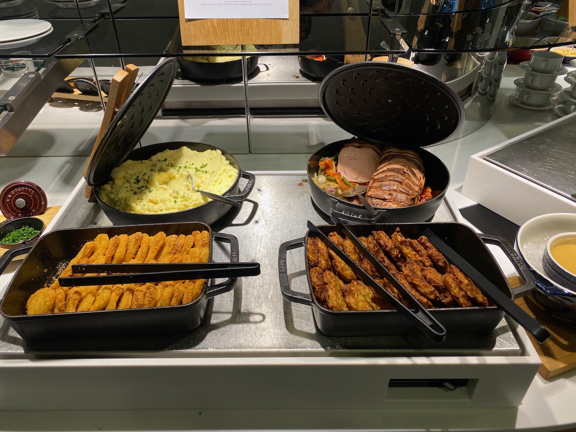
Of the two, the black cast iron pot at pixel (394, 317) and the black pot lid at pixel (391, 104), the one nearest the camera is the black cast iron pot.
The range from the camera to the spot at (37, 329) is 72 cm.
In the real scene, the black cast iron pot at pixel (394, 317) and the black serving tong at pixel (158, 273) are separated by 35 cm, point to point.
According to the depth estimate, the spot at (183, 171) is 100 cm from the camera.
